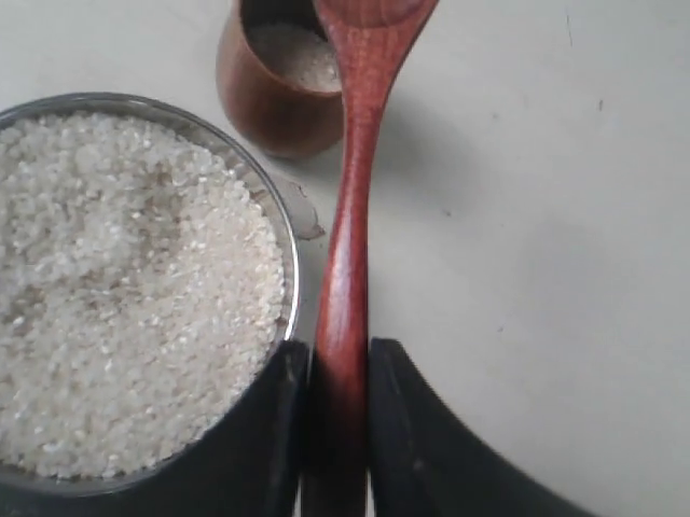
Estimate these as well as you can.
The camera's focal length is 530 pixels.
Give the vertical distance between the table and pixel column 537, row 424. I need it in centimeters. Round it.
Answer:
0
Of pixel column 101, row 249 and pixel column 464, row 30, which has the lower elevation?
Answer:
pixel column 464, row 30
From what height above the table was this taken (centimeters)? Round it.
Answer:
27
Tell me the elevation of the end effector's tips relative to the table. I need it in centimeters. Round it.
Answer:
15
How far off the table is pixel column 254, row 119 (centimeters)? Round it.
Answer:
4
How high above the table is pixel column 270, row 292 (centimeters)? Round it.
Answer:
6
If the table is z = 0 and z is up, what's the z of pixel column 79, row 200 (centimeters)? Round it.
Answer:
5
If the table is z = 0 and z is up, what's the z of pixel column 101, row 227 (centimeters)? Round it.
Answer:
5
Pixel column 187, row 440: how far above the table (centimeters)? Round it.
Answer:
6
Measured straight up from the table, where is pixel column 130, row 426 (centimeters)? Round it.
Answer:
6
